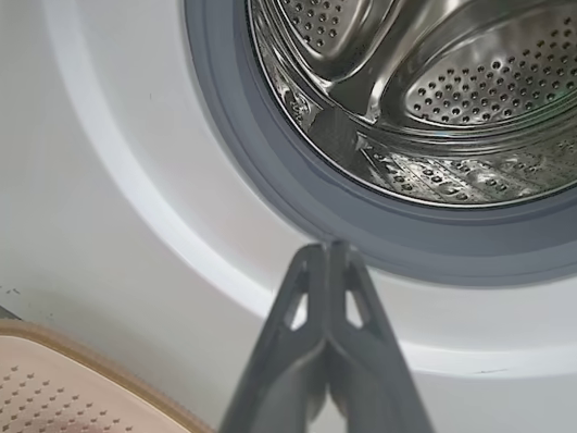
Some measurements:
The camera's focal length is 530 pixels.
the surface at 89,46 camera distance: 355 mm
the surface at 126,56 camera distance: 354 mm
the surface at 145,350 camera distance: 507 mm
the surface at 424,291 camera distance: 406 mm
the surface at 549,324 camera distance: 389 mm
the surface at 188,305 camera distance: 451 mm
